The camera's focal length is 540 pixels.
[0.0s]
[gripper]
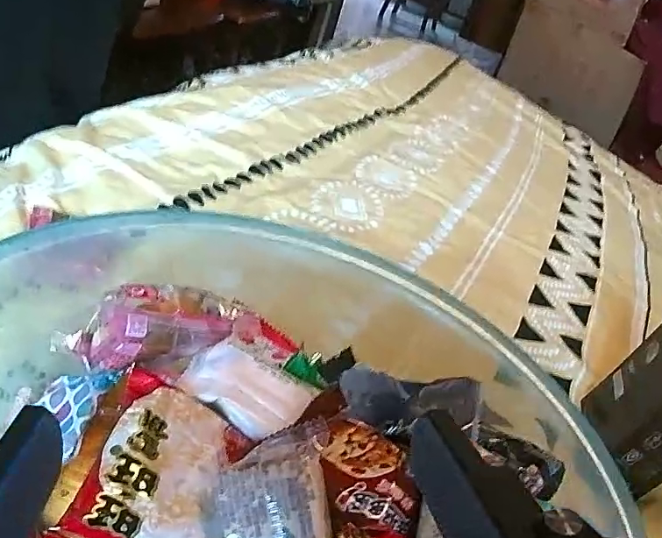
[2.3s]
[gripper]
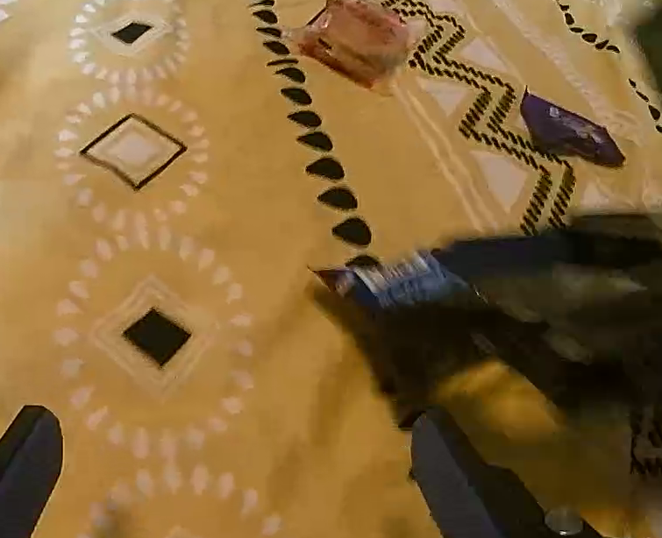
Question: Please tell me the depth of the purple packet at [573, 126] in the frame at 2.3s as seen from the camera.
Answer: Depth: 326 millimetres.

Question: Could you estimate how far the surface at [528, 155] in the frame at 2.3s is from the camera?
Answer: That's 304 millimetres.

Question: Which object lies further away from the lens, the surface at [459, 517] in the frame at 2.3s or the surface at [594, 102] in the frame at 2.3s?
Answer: The surface at [594, 102] in the frame at 2.3s sits farther back.

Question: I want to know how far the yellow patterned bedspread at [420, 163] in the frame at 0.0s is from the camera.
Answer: Somewhere near 704 millimetres.

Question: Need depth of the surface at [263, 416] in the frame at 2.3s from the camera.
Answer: Maybe 181 millimetres.

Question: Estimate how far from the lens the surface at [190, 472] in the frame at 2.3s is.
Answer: I'd estimate 162 millimetres.

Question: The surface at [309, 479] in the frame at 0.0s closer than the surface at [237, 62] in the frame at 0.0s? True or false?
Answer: True

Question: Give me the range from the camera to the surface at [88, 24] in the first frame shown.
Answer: I'd say 442 millimetres.

